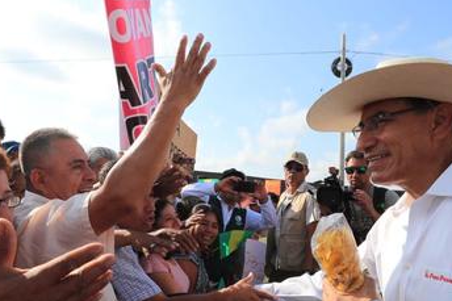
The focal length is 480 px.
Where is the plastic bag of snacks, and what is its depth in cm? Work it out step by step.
Location: (338, 253)
Opposite edges: (326, 217), (350, 291)
Size in the image = √((350 − 326)² + (291 − 217)²) = 78 px
True size ≈ 15.9 cm
Depth = focal length × true size / size in the image = 480 × 15.9 / 78 = 97.8 cm
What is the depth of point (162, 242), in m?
1.44
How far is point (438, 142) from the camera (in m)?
1.07
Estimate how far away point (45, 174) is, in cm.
121.3
